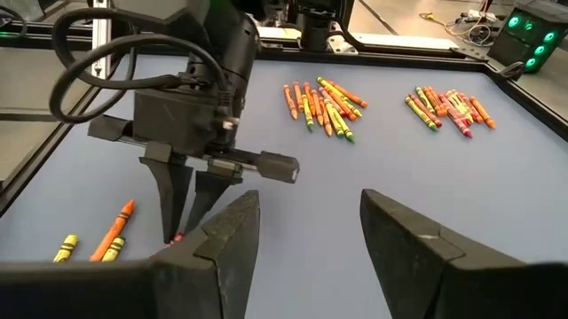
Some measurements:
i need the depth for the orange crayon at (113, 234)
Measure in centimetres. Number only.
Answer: 25.4
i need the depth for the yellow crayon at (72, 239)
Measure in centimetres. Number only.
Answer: 24.7
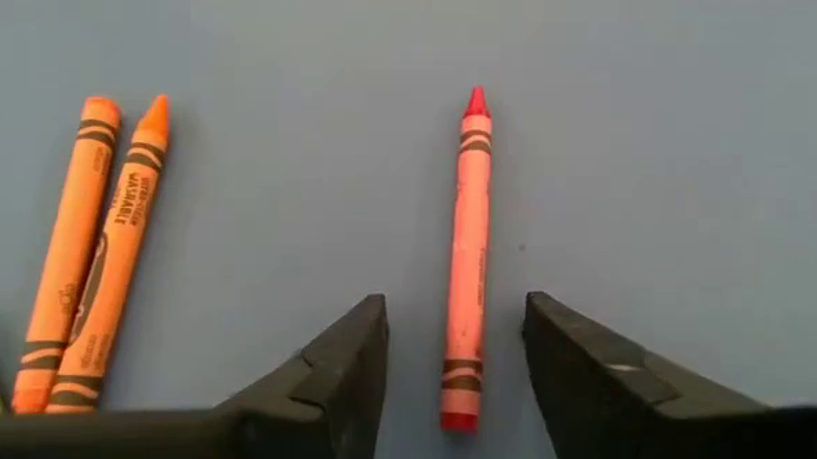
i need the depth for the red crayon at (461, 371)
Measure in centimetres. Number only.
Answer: 9.3
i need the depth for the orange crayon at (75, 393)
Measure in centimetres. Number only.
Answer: 9.5
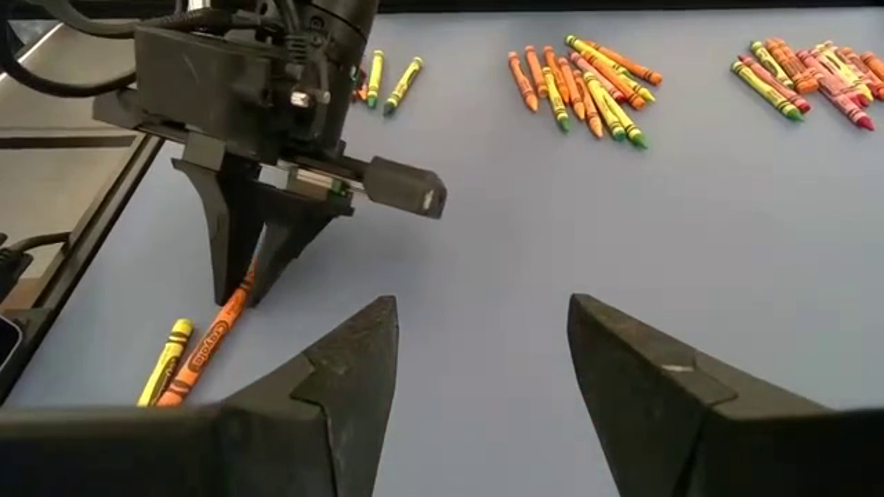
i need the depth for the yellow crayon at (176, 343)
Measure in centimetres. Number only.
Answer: 22.6
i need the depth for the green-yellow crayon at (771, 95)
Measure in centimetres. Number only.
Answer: 37.6
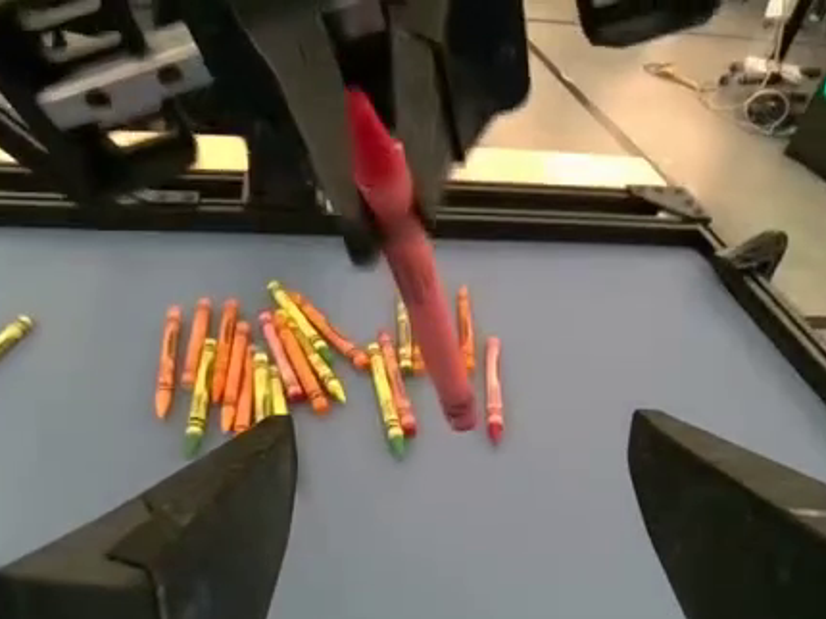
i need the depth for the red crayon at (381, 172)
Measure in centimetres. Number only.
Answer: 10.4
